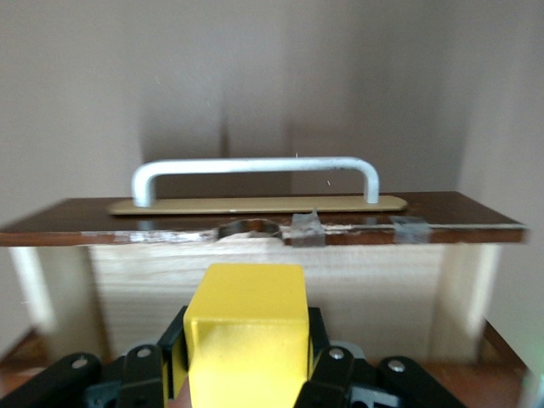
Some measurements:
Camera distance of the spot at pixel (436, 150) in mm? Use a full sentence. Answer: The spot at pixel (436, 150) lies at roughly 363 mm from the camera.
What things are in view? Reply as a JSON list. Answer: ["yellow block", "black robot gripper", "silver handle", "gold-coloured plate", "dark brown wooden board", "light wooden panels", "clear tape", "wall"]
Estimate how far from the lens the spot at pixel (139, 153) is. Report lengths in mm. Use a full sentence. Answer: From the lens, the spot at pixel (139, 153) is about 373 mm away.
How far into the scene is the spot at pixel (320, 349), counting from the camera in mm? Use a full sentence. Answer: The estimated depth of the spot at pixel (320, 349) from the camera is 118 mm.
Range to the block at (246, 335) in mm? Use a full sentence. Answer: The z-distance from the camera to the block at (246, 335) is 128 mm.
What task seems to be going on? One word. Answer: Placing
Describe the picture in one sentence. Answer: A black gripper holds a yellow block in front of a small wooden structure with a dark top, on which a silver handle is mounted on a gold-coloured plate.
